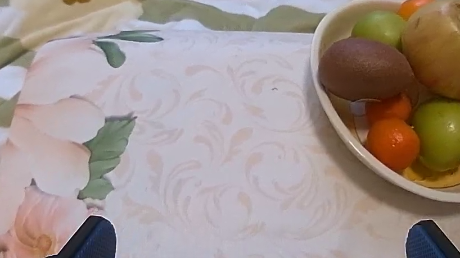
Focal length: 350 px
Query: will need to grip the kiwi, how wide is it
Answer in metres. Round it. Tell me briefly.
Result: Probably around 0.04 m.
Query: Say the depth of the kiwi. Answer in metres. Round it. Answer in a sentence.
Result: It's roughly 0.21 m from the lens.
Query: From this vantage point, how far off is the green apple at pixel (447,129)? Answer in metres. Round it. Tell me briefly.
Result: 0.21 m, roughly.
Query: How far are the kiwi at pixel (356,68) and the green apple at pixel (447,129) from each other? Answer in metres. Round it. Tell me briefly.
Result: Straight line: 0.08 m.
